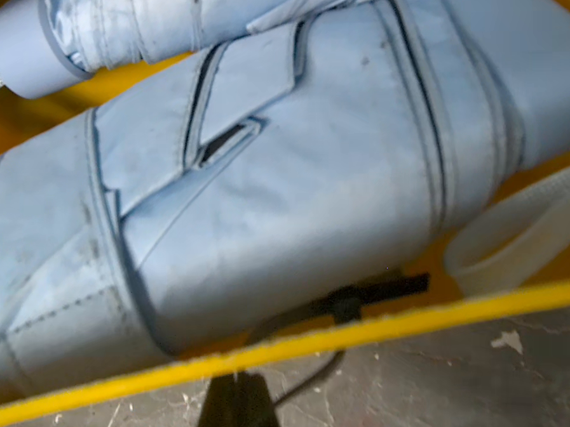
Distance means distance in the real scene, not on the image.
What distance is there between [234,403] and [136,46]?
8.5cm

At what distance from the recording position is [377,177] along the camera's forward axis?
0.09m

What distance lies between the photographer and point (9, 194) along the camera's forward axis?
0.329ft

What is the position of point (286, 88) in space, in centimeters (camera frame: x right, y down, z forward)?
(0.0, -2.7, 9.5)

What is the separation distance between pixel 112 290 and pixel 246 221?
0.03m

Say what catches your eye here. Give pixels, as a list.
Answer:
- thin dark cord (308, 381)

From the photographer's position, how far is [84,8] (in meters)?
0.10

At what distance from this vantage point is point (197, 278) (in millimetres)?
93

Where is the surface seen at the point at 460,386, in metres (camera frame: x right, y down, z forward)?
(0.068, 0.062, 0.189)

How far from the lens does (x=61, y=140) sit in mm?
103

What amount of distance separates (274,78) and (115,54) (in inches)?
1.90

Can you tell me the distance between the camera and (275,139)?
0.09m

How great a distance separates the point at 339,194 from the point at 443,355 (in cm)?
12.7

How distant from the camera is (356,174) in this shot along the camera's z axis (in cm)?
9.0

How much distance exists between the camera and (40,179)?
10.0 cm
